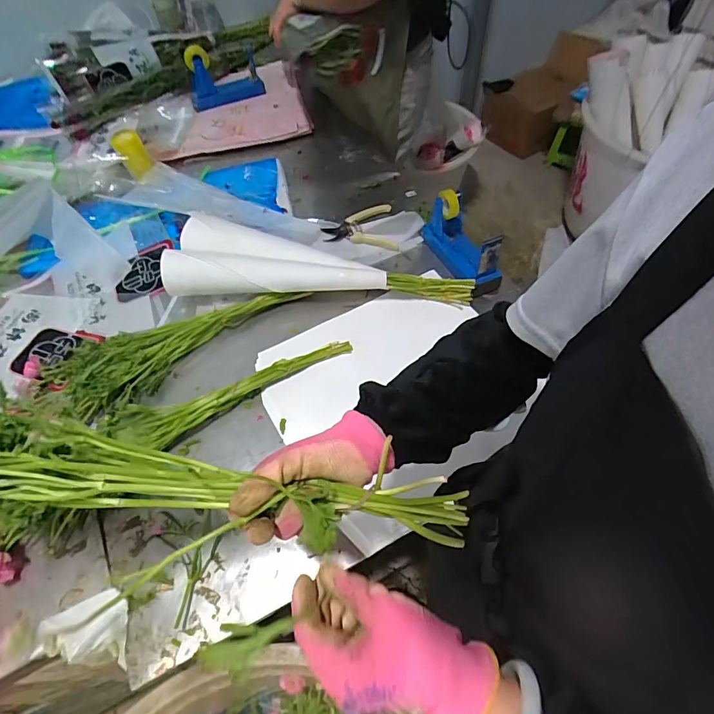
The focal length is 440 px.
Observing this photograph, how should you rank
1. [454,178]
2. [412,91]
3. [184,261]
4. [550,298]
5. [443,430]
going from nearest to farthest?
1. [550,298]
2. [443,430]
3. [184,261]
4. [412,91]
5. [454,178]

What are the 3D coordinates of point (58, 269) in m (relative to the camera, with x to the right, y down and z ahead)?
(-0.635, -0.187, 0.928)

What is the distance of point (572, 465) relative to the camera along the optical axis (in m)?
0.284

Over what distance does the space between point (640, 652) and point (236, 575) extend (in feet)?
1.594

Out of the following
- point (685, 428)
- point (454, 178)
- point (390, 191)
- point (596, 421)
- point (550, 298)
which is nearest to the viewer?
point (685, 428)

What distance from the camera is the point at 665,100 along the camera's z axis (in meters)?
1.805

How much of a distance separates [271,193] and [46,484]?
2.942ft

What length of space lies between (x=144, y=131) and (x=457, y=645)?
1.433 m

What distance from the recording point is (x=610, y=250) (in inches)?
10.75

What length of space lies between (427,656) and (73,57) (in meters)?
1.847

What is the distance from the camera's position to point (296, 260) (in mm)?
817

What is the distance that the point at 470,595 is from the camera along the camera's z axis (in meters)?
0.427

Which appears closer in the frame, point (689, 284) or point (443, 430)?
point (689, 284)

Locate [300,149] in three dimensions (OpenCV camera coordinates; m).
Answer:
(-0.148, -0.545, 1.144)

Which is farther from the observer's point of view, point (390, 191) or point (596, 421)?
point (390, 191)

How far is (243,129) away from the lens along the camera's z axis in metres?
1.224

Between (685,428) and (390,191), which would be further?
(390,191)

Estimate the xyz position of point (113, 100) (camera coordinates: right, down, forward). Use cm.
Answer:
(-72.6, -76.7, 130.3)

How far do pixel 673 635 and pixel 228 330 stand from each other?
28.89 inches

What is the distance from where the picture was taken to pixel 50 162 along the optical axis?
3.857 ft

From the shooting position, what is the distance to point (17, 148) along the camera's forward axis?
121.1 centimetres

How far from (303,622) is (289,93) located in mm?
1481

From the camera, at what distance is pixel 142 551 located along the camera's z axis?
1.946 ft
